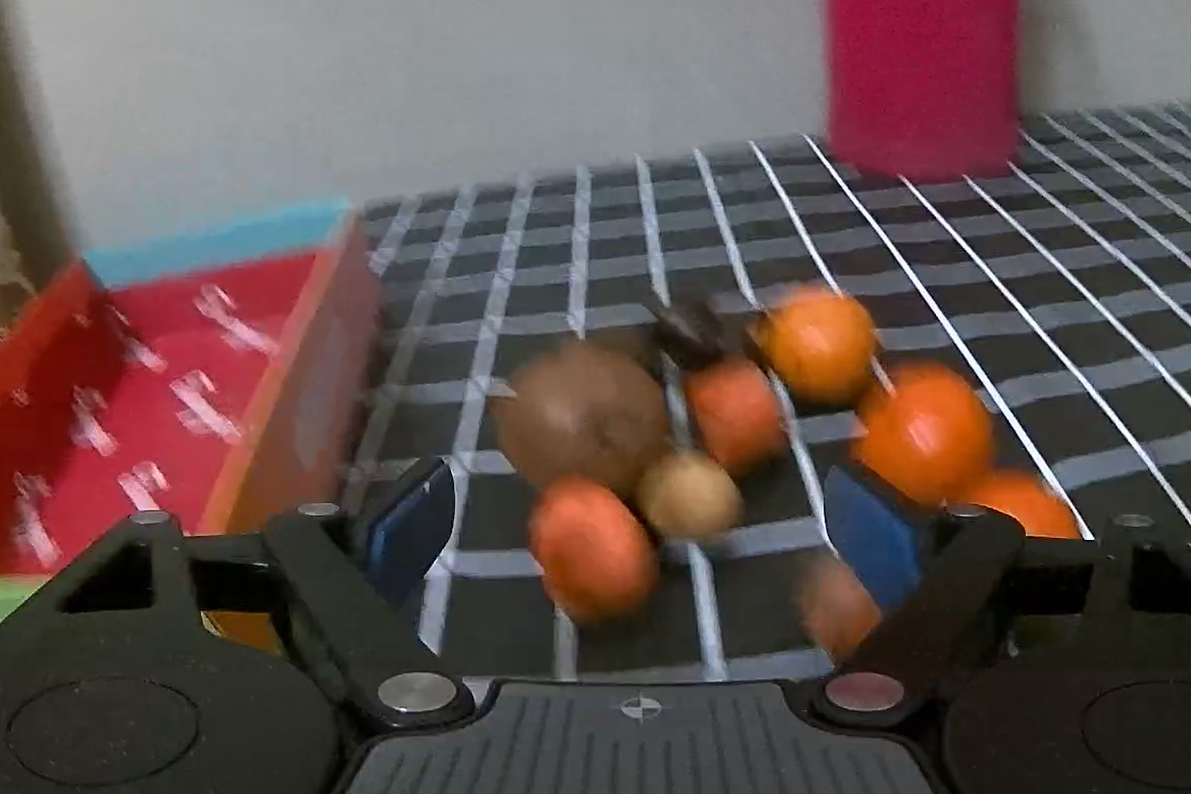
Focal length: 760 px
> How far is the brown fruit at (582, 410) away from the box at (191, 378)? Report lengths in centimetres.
~23.0 centimetres
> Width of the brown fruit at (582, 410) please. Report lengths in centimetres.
~4.7 centimetres
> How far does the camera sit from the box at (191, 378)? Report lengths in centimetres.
~31.9 centimetres
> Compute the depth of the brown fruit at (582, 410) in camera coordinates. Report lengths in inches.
~8.1 inches
